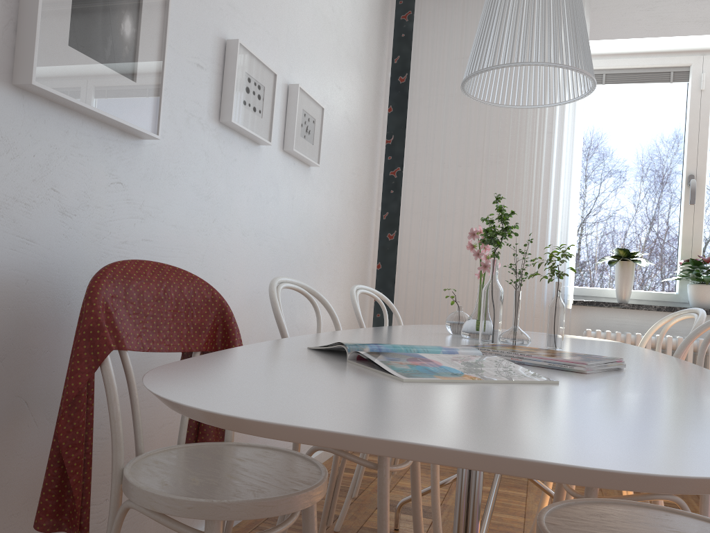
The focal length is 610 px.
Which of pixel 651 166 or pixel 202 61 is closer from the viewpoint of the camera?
pixel 202 61

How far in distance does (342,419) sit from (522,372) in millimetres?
498

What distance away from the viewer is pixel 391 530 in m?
2.32

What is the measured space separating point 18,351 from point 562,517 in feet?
3.71

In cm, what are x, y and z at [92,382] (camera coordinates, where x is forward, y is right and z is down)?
(125, -54, 22)

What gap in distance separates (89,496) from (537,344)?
4.09 feet

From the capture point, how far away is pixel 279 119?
2446 millimetres

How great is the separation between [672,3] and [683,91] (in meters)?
0.50

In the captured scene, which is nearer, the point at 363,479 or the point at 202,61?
the point at 202,61

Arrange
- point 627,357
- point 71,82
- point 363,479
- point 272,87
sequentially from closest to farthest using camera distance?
point 71,82 < point 627,357 < point 272,87 < point 363,479

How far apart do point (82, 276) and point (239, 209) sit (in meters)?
0.79

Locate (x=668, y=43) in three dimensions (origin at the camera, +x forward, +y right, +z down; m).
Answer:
(3.54, 1.81, -1.35)

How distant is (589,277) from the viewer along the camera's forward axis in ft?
12.3

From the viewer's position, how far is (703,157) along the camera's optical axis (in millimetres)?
3572

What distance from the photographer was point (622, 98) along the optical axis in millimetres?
3751

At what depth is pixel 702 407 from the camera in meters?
0.80

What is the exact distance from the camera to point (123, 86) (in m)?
1.49

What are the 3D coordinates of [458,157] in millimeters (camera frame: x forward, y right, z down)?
(3685, 621, -715)

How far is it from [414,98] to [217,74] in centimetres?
203

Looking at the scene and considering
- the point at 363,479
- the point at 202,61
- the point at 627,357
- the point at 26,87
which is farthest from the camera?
the point at 363,479

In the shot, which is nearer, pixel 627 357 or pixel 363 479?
pixel 627 357

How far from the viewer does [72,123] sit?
1399 millimetres

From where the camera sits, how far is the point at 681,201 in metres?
3.62
